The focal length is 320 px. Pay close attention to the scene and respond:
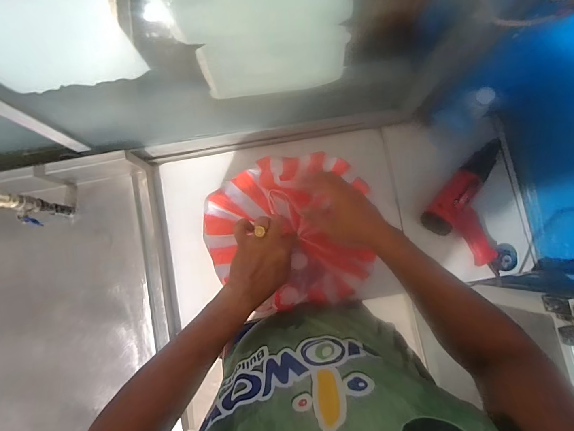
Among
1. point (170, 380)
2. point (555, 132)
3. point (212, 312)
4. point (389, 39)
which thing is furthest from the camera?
point (389, 39)

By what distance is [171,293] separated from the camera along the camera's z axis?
751mm

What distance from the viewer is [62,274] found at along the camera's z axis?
717 mm

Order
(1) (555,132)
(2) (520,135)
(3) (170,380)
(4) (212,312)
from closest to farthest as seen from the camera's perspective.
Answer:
(3) (170,380), (4) (212,312), (1) (555,132), (2) (520,135)

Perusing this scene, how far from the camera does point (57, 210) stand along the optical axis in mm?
704

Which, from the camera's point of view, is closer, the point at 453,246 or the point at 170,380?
the point at 170,380

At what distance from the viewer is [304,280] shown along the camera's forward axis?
564mm

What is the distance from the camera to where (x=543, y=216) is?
2.373 feet

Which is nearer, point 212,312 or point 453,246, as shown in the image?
point 212,312

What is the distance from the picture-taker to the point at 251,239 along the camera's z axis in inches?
18.82

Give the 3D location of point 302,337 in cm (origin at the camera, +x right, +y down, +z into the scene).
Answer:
(2.0, 16.3, 42.4)

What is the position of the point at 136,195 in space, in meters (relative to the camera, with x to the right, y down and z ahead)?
(-0.359, -0.047, 0.758)

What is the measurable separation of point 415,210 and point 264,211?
0.424 meters

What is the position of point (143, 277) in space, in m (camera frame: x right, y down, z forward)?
(-0.328, 0.141, 0.725)

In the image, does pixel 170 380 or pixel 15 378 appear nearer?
pixel 170 380

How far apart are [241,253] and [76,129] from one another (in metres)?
0.421

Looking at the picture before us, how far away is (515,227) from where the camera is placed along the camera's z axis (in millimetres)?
778

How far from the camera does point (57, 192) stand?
2.445 ft

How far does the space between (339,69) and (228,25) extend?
0.196 meters

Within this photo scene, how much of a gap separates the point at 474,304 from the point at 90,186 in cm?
80.6

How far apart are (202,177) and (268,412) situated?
30.87 inches

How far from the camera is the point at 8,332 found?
0.697 metres

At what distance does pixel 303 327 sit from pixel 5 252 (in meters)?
0.741
